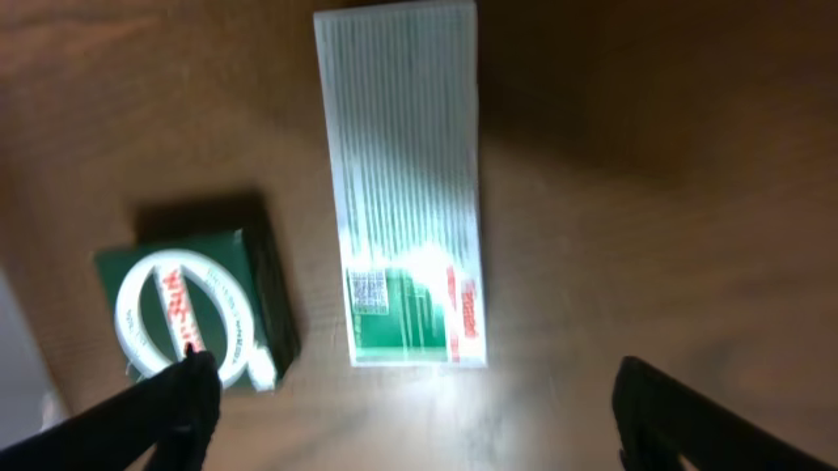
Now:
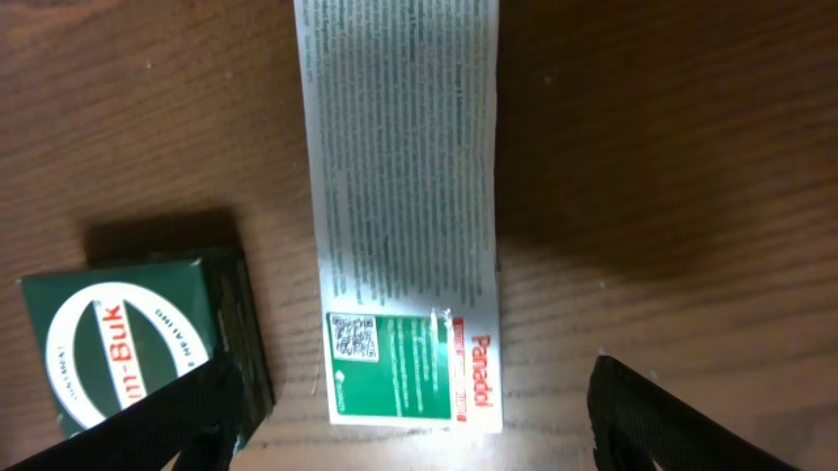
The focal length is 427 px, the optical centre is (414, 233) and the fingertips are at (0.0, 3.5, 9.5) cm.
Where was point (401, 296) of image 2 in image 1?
[404, 252]
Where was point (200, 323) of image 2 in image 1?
[244, 281]
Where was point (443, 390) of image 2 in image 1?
[440, 331]
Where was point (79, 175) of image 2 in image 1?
[128, 165]
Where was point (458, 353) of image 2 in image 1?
[451, 298]
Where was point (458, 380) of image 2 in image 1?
[451, 321]
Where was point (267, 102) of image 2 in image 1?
[288, 99]
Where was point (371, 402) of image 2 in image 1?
[382, 342]
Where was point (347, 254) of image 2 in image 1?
[362, 220]
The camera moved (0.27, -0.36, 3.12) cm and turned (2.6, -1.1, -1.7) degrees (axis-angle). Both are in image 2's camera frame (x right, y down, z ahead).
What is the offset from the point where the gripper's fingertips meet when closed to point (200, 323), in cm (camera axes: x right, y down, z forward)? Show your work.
Match in image 1: (244, 281)
Lens distortion: small
Corrected for the turn = (244, 281) rotated by (-2.6, 1.1, 1.7) degrees = (251, 295)
Disparity in x = 251 − 200 = 51 px
Pixels from centre = 251 − 414 = -163 px
Depth = (focal length × move right − pixels from centre × move ahead) / disparity = (427 × 0.27 − (-163) × 3.12) / 51 = (115.29 − (-508.56)) / 51 = 623.85 / 51 = 12.2 cm
Right of the camera = (x − centre x) × depth / focal length = (200 − 414) × 12.2 / 427 = -6.1 cm
Down from the camera = (y − centre y) × depth / focal length = (323 − 233) × 12.2 / 427 = 2.6 cm
From the fingertips = (right, down, depth) − fingertips = (-6.1, 2.6, 12.2) − (0.0, 3.5, 9.5) = (-6.1, -0.9, 2.7) cm
Between the fingers? no
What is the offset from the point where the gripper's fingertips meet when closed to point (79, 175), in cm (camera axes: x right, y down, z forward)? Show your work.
Match in image 1: (128, 165)
Lens distortion: small
Corrected for the turn = (128, 165) rotated by (-2.6, 1.1, 1.7) degrees = (143, 177)
Disparity in x = 143 − 79 = 64 px
Pixels from centre = 143 − 414 = -271 px
Depth = (focal length × move right − pixels from centre × move ahead) / disparity = (427 × 0.27 − (-271) × 3.12) / 64 = (115.29 − (-845.52)) / 64 = 960.81 / 64 = 15.0 cm
Right of the camera ≈ -12.0 cm
Down from the camera ≈ -2.1 cm
From the fingertips = (right, down, depth) − fingertips = (-12.0, -2.1, 15.0) − (0.0, 3.5, 9.5) = (-12.0, -5.6, 5.5) cm
Between the fingers? no
